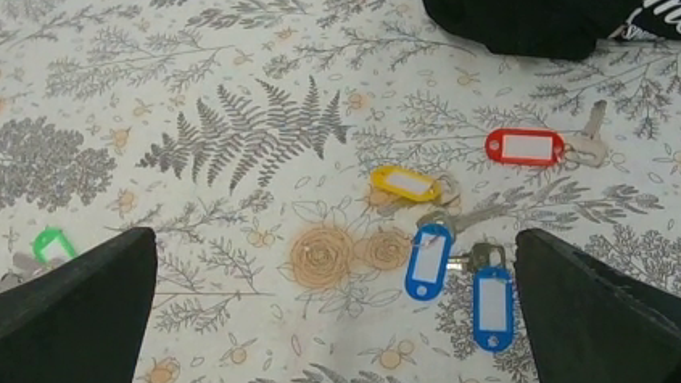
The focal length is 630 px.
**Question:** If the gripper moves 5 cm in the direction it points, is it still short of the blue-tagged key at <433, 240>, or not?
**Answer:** Yes

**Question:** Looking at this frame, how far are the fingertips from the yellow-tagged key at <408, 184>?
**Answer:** About 24.9 cm

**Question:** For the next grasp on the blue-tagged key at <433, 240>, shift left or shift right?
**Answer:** Right

